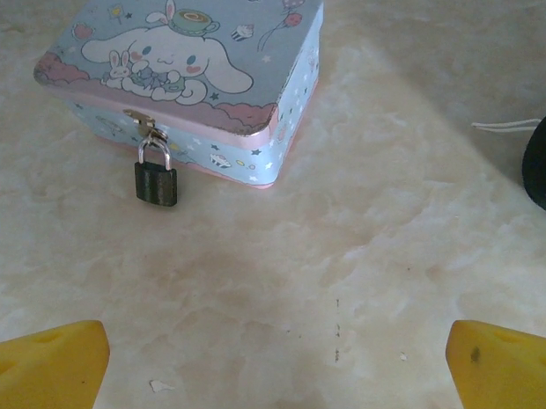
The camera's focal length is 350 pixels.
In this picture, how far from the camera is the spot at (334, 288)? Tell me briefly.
Roughly 23.0 centimetres.

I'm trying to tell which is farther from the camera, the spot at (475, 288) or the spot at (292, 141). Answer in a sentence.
The spot at (292, 141) is more distant.

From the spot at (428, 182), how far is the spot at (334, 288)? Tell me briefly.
approx 10.7 centimetres

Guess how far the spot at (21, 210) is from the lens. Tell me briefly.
Around 28.2 centimetres.

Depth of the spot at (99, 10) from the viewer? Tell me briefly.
Maybe 25.7 centimetres.

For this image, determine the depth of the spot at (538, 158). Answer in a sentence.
The spot at (538, 158) sits about 20.8 centimetres away.

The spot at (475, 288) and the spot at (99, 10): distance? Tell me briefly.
32.9 centimetres or so.

